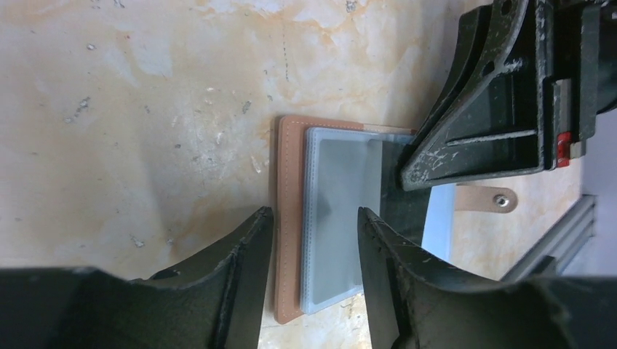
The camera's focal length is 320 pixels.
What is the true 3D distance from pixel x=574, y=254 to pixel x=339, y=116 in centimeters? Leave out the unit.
52.4
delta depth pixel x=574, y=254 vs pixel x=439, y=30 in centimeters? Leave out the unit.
26.1
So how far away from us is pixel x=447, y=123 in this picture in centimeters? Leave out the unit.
18.4
